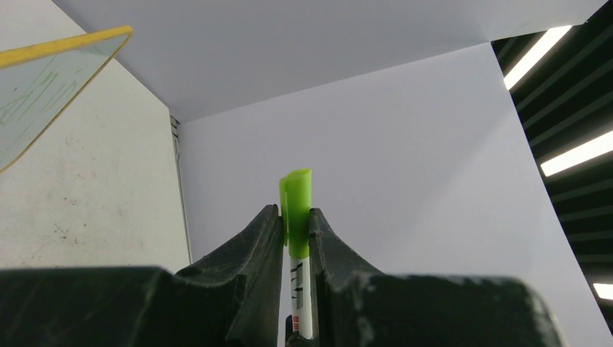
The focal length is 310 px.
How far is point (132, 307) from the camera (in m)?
0.031
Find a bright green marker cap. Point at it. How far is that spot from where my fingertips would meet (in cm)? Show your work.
Where the fingertips would meet: pixel (294, 213), depth: about 14.9 cm
Bright green marker cap: pixel (294, 183), depth: about 13.7 cm
Ahead = object depth - fingertip depth = 13.7 - 14.9 = -1.2 cm
Right of the fingertips: about 0.1 cm
Down from the fingertips: about -1.4 cm
Distance = sqrt(ahead^2 + right^2 + down^2) = sqrt((-1.2)^2 + 0.1^2 + (-1.4)^2) = 1.8 cm
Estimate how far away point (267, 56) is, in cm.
74.3
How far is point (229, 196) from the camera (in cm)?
84.5
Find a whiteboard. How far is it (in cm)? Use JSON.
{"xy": [50, 70], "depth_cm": 19.2}
